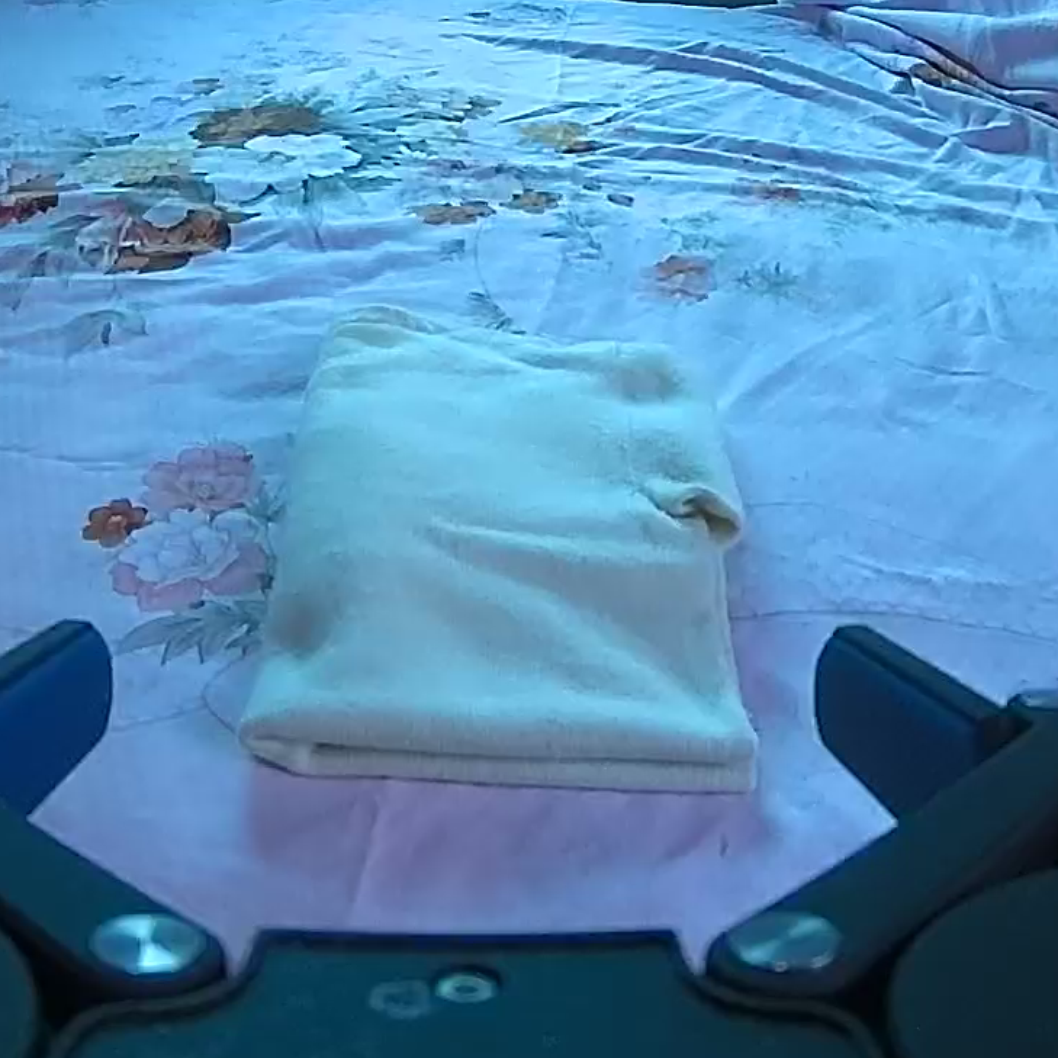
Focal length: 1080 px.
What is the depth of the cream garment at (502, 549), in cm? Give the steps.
Actual size ≈ 18.6 cm
Edge pixels: (274, 538), (724, 560)
Apparent size = √((724 - 274)² + (560 - 538)²) = 451 px
Distance = focal length · actual size / apparent size = 1080 · 18.6 / 451 = 44.5 cm
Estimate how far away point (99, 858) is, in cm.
32.3
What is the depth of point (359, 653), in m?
0.38
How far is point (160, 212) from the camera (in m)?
0.78
